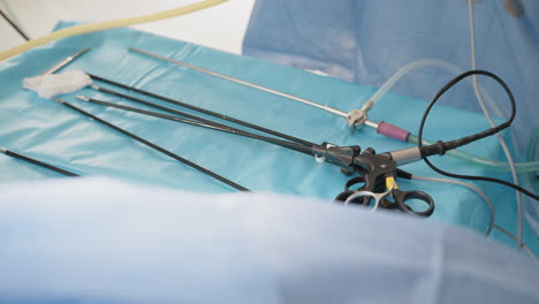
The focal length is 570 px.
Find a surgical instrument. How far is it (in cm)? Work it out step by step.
Pixel: (350, 116)
Endpoints: (129, 47), (376, 123)
Size in pixels = sqrt((376 - 129)^2 + (123 - 47)^2) = 258 px
True size: about 36.0 cm
Distance = focal length * true size / size in pixels = 570 * 36.0 / 258 = 79.5 cm
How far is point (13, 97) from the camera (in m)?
0.954
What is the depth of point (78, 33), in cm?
108.5
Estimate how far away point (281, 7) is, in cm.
105.1
